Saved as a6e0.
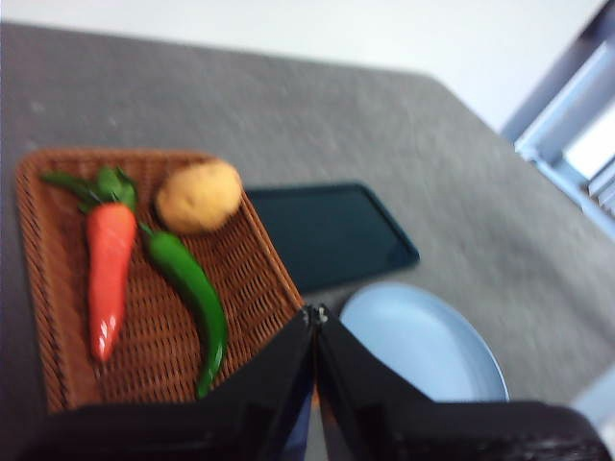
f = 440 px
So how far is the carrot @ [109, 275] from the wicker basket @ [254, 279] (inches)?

about 5.0in

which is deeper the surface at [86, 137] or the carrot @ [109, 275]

the surface at [86, 137]

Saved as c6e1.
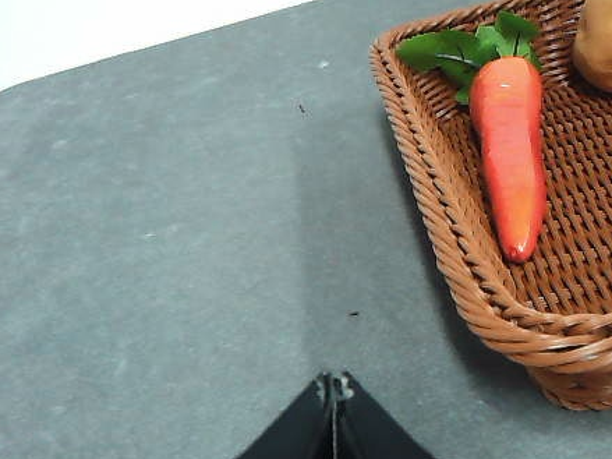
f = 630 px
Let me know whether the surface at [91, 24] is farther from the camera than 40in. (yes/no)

no

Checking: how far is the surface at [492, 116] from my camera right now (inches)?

about 12.8in

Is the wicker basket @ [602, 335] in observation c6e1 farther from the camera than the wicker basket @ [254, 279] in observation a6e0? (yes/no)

no

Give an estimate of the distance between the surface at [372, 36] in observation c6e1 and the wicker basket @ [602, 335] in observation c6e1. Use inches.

about 18.0in

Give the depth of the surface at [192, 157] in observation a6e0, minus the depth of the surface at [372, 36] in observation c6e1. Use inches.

-4.9in

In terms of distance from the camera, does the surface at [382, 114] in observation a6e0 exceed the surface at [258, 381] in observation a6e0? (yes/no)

yes

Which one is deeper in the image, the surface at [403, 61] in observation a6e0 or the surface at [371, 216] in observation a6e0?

the surface at [403, 61] in observation a6e0

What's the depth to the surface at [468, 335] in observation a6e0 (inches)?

about 20.5in

